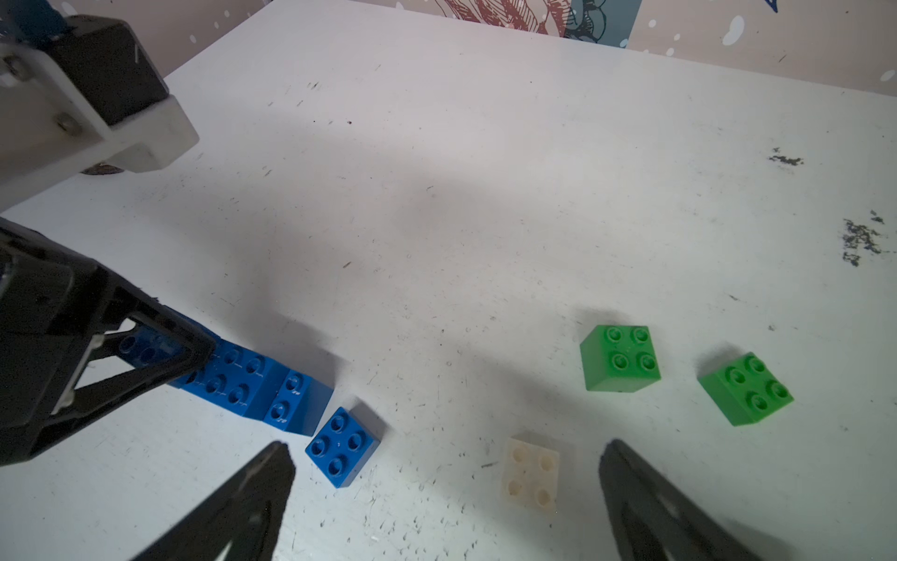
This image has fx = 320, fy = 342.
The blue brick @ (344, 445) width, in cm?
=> I'd put it at 3.5 centimeters.
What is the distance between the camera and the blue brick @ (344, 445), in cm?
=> Estimated at 19.8 centimeters.
